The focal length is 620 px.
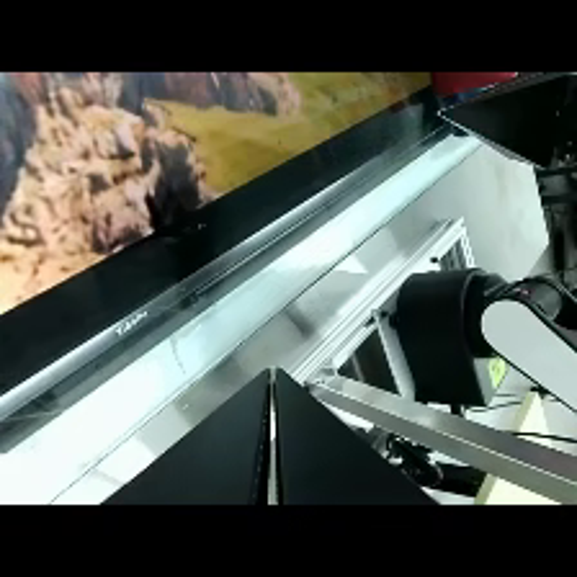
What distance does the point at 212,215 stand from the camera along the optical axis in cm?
49.5

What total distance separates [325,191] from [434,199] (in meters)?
0.223

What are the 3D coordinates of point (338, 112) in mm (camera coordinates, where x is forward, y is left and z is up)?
(637, -72, 192)

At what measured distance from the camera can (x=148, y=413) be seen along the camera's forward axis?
422 millimetres

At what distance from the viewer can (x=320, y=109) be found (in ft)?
2.007

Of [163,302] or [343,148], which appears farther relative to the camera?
[343,148]

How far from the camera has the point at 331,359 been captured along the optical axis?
539 millimetres

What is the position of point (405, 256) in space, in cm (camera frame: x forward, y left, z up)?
(68.3, -15.1, 4.7)

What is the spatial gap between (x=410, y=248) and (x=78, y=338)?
0.418m

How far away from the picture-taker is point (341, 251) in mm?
596

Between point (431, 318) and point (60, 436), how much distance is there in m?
0.372

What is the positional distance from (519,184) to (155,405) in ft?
2.571

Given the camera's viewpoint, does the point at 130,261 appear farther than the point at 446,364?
No

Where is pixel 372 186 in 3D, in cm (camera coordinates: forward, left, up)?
(65.9, -11.0, 11.9)

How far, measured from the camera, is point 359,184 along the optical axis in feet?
2.131

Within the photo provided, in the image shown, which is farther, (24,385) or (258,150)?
(258,150)

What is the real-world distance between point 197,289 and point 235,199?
0.292ft

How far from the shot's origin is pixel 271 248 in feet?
1.769

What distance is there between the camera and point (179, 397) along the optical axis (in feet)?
1.442

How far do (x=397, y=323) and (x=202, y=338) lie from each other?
245 millimetres

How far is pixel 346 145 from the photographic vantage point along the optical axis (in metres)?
0.643
